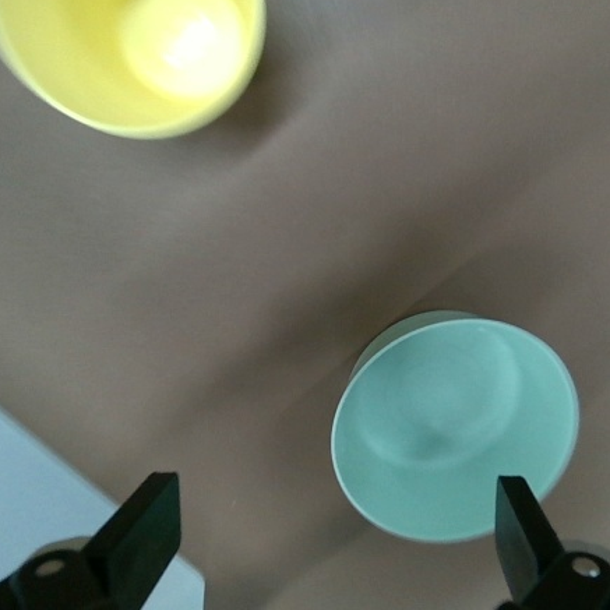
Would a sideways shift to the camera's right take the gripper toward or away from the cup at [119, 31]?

Away from

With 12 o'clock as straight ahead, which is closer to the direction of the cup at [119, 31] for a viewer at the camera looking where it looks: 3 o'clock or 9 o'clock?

9 o'clock

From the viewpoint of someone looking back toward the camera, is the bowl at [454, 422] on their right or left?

Left

